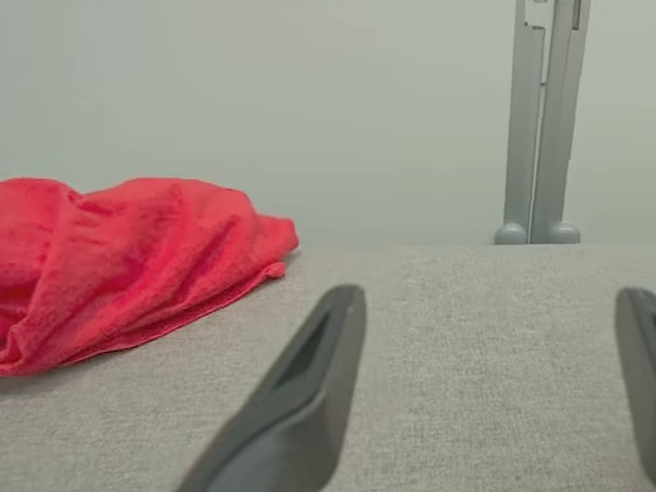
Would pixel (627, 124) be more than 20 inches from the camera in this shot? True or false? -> True.
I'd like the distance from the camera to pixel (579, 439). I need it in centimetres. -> 25.3 centimetres.
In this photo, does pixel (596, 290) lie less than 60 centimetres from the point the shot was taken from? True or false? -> True.
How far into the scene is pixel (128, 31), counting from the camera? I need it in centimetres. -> 70.1 centimetres.
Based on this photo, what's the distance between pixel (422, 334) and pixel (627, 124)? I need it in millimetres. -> 474 millimetres.
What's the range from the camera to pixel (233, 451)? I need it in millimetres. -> 76 millimetres.
